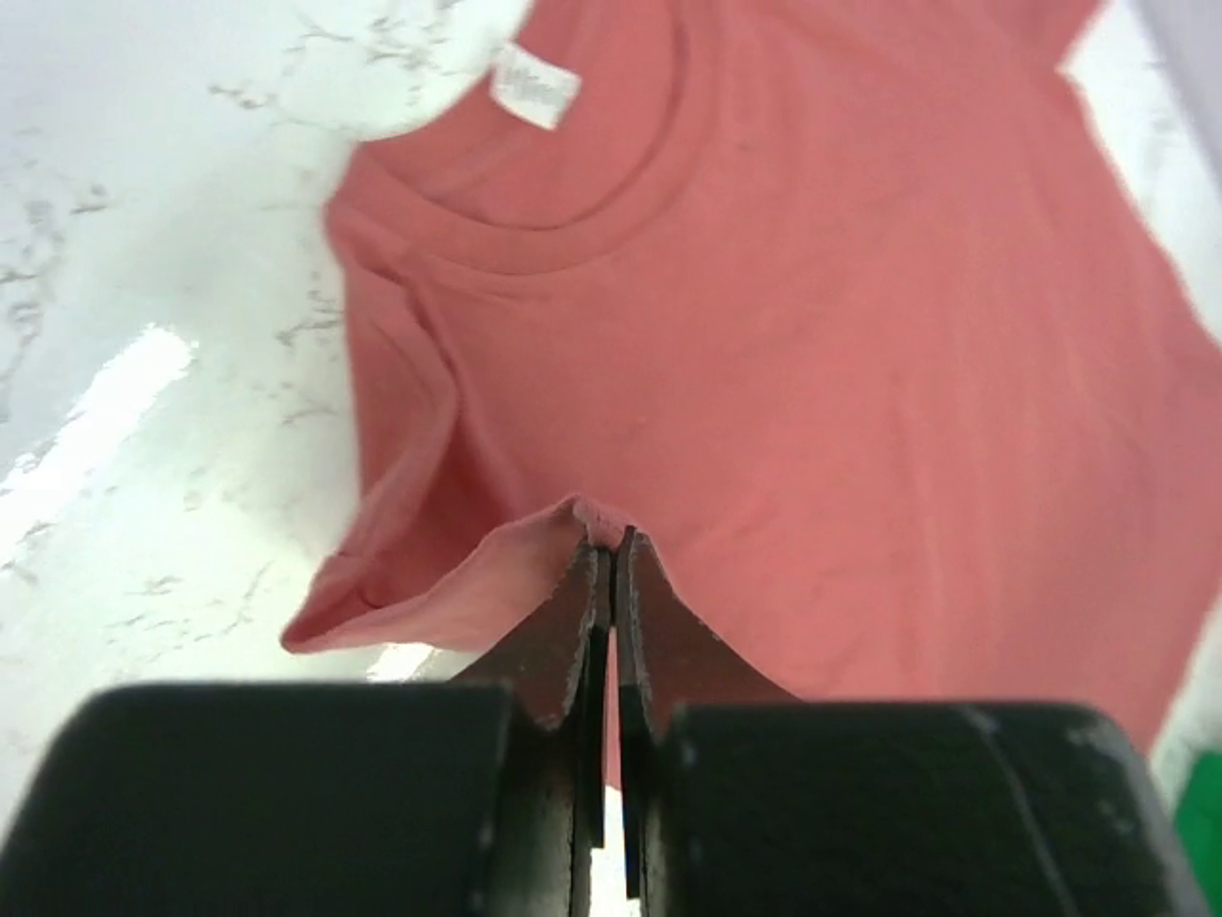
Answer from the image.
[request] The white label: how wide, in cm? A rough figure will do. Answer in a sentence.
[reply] From the image, the width of the white label is estimated at 3 centimetres.
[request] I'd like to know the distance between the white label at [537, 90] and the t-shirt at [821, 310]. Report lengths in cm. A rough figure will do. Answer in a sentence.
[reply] The estimated distance from the t-shirt at [821, 310] to the white label at [537, 90] is 17 centimetres.
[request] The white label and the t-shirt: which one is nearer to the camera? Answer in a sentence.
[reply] Comparing how far the white label and the t-shirt are from the camera, the nearer is the white label.
